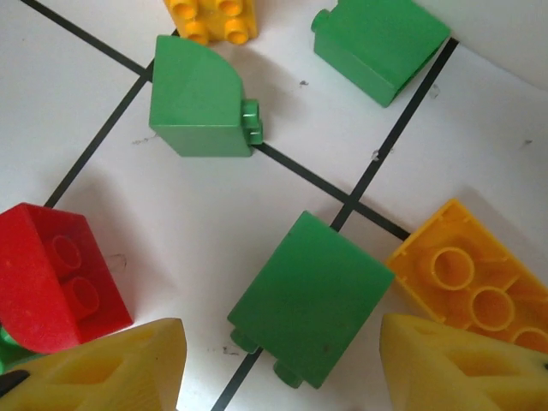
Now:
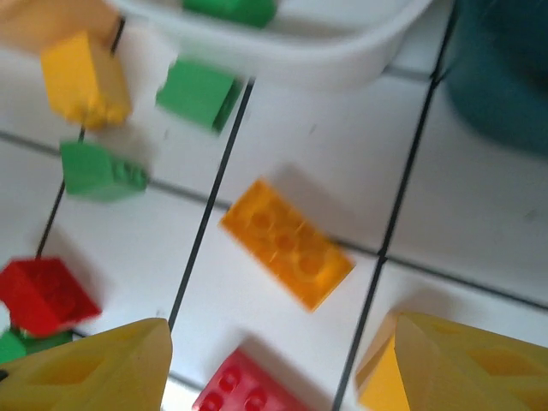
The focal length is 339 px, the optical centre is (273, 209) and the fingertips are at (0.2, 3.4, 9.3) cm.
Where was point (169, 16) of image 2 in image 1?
out of view
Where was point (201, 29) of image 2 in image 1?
out of view
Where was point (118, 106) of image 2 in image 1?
[251, 18]
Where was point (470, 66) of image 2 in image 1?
out of view
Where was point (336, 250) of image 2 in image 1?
out of view
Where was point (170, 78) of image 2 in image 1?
[346, 1]
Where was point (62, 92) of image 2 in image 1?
out of view
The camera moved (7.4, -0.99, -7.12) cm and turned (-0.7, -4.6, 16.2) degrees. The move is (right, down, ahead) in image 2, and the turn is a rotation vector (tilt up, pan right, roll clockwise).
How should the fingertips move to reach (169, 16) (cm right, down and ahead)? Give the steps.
In image 1: out of view, so can't triangulate
Depth ≈ 14.1 cm
Right of the camera = (x − centre x) × depth ÷ focal length = (169 − 273) × 14.1 ÷ 339 = -4.3 cm
Down from the camera = (y − centre y) × depth ÷ focal length = (16 − 209) × 14.1 ÷ 339 = -8.0 cm
From the fingertips = (right, down, depth) − fingertips = (-4.3, -8.0, 14.1) − (0.2, 3.4, 9.3) = (-4.5, -11.4, 4.8) cm
Would closing now pinch that exact spot? no
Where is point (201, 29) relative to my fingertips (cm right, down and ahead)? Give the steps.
In image 1: out of view, so can't triangulate
Depth ≈ 13.8 cm
Right of the camera = (x − centre x) × depth ÷ focal length = (201 − 273) × 13.8 ÷ 339 = -2.9 cm
Down from the camera = (y − centre y) × depth ÷ focal length = (29 − 209) × 13.8 ÷ 339 = -7.3 cm
From the fingertips = (right, down, depth) − fingertips = (-2.9, -7.3, 13.8) − (0.2, 3.4, 9.3) = (-3.1, -10.7, 4.5) cm
Would closing now pinch that exact spot? no
